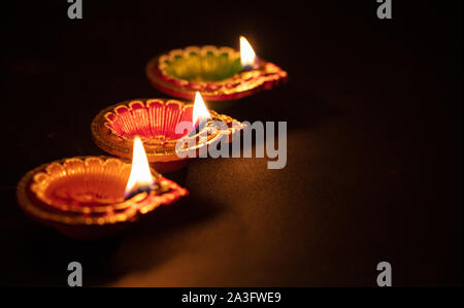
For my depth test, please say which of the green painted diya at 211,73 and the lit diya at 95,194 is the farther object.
The green painted diya is farther.
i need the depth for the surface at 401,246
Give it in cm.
It's 38.9 cm away.
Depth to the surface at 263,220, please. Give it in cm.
40.1 cm, roughly.
